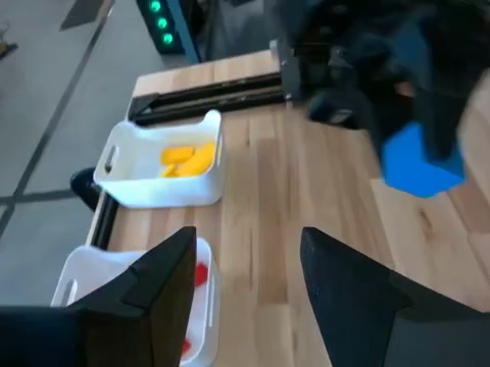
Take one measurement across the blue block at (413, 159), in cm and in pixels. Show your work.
Actual size ≈ 4.5 cm
Opposite edges: (386, 143), (454, 185)
Apparent size = √((454 - 386)² + (185 - 143)²) = 80 px
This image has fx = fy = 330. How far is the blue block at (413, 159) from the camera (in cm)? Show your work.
Depth = focal length × actual size / apparent size = 330 × 4.5 / 80 = 18.6 cm
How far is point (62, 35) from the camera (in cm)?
365.4
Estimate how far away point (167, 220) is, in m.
0.53
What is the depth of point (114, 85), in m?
2.72
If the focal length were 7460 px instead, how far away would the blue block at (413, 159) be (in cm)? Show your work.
Depth = focal length × actual size / apparent size = 7460 × 4.5 / 80 = 419.6 cm
